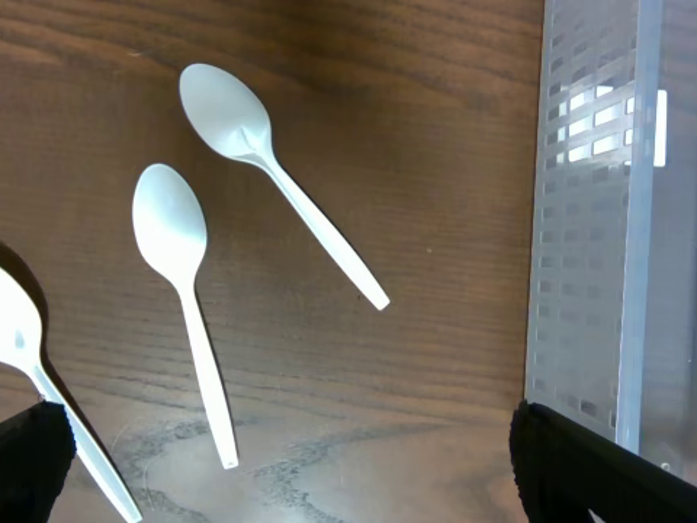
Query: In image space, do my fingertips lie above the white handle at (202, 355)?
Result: no
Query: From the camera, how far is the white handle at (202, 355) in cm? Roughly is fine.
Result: 26
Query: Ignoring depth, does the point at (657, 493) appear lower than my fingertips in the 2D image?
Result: yes
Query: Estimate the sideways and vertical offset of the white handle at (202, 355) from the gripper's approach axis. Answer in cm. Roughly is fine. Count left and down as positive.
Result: [4, 9]
